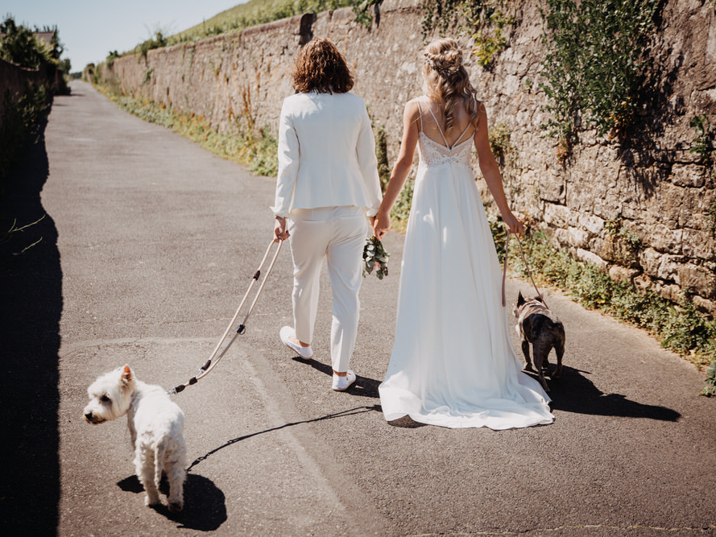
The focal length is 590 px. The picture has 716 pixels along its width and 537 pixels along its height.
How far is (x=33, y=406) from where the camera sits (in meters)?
3.73

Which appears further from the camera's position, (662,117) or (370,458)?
(662,117)

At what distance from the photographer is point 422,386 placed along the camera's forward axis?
3.90 meters

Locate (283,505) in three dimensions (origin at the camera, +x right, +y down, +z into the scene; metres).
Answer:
(-0.37, 1.17, 2.93)

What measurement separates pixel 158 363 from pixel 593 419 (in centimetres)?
307

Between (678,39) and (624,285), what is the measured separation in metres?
2.18

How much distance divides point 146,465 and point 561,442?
2319 millimetres

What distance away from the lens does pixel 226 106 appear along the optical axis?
16359 millimetres

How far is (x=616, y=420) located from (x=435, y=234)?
165 centimetres

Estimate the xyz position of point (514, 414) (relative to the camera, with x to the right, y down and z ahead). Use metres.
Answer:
(0.99, 0.92, 3.76)

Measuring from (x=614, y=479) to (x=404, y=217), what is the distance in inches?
235

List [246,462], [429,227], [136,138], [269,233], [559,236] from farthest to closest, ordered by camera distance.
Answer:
[136,138] > [269,233] > [559,236] > [429,227] > [246,462]

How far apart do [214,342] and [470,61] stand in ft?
16.7

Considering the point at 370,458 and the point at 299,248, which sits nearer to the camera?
the point at 370,458

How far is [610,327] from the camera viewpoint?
530 centimetres

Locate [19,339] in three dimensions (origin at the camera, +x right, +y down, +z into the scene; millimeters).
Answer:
(-2675, 560, 4660)

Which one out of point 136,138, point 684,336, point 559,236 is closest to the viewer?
point 684,336

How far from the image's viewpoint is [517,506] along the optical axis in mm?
2937

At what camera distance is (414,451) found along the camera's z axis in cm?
341

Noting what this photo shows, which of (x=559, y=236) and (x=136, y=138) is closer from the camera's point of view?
(x=559, y=236)

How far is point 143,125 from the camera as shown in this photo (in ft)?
73.3

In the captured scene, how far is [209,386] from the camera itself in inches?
165

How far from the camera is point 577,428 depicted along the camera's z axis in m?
3.66
